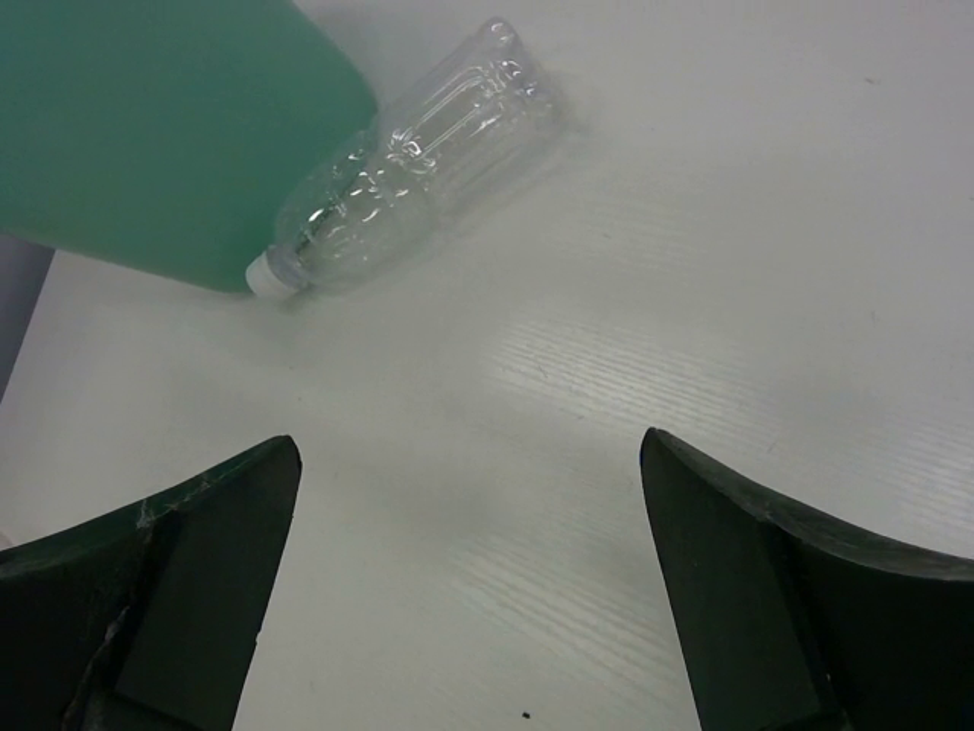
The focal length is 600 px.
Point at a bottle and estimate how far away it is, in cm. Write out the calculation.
Pixel: (434, 153)
Edges: (266, 296), (536, 68)
Span in the image = sqrt((536 - 266)^2 + (296 - 68)^2) = 353 px
Physical span ≈ 20.3 cm
Depth = focal length * physical span / span in the image = 600 * 20.3 / 353 = 34.5 cm
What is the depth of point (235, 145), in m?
0.319
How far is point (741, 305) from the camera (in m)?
0.270
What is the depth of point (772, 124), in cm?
27.9
